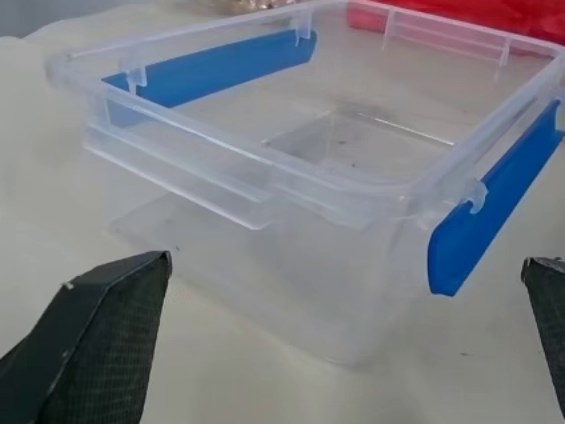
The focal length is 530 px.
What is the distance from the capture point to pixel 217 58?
23.9 centimetres

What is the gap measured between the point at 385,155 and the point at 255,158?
0.181 m

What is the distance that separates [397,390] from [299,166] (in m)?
0.083

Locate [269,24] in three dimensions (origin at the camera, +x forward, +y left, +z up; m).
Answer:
(0.283, 0.006, 0.098)

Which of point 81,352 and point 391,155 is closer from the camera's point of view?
point 81,352

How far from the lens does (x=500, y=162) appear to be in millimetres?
170

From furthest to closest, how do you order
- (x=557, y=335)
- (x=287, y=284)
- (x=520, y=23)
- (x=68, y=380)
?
(x=520, y=23) > (x=287, y=284) > (x=557, y=335) > (x=68, y=380)

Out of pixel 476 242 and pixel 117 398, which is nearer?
pixel 117 398

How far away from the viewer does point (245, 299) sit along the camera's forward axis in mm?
193

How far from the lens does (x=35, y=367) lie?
0.061 meters

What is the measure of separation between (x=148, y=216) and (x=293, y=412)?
11.7cm

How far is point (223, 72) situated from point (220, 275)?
0.096 meters

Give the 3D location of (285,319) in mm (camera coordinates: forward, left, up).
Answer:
(185, -1, -38)

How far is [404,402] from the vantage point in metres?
0.158

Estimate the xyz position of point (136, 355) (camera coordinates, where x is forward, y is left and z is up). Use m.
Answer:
(0.084, 0.023, -0.023)

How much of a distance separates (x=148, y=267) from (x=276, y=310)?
102 mm

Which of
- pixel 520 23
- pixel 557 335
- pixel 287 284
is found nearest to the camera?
pixel 557 335

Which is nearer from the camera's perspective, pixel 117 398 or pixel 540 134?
pixel 117 398

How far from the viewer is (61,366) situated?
61 mm

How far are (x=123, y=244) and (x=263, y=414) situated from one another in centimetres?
10.1

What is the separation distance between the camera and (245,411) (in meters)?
0.155

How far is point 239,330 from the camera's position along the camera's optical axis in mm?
183

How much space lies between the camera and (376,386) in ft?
0.535
